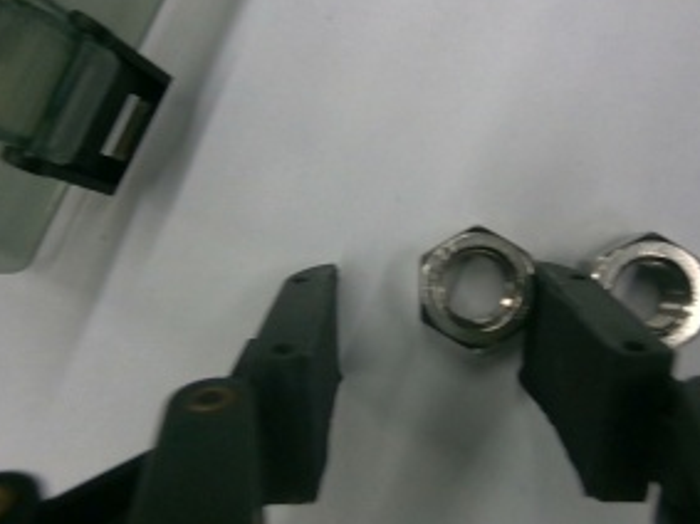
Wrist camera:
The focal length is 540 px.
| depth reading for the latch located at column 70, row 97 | 8.8 centimetres |
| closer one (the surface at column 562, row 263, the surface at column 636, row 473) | the surface at column 636, row 473 |
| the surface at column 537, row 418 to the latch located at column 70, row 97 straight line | 10.2 centimetres |
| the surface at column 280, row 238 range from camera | 11.2 centimetres |
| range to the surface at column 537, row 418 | 10.5 centimetres |
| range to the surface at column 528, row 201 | 10.6 centimetres |
